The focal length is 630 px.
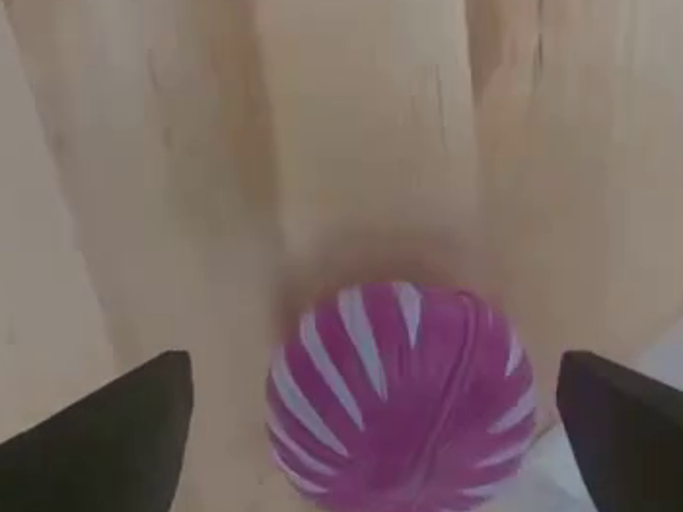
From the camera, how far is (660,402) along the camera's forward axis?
85 mm

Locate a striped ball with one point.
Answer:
[403, 403]

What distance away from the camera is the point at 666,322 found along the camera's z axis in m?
0.15

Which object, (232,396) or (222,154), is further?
(232,396)

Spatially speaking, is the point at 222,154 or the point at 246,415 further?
the point at 246,415

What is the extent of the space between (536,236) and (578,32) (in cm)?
4.4

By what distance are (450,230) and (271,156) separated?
0.04 meters

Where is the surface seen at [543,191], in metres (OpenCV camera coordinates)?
(0.045, -0.014, 0.141)

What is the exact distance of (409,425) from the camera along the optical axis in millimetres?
120

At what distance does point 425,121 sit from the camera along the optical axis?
13.5 centimetres

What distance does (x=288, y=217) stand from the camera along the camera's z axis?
141 millimetres

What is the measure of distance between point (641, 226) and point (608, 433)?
68 mm

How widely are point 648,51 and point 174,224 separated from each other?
0.11 metres

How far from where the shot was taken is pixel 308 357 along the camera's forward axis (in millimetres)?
124

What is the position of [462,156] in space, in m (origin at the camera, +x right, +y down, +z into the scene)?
(0.026, -0.021, 0.138)

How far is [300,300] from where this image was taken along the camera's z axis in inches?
5.85

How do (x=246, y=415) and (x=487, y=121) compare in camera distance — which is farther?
(x=246, y=415)

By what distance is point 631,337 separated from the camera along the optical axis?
0.15m
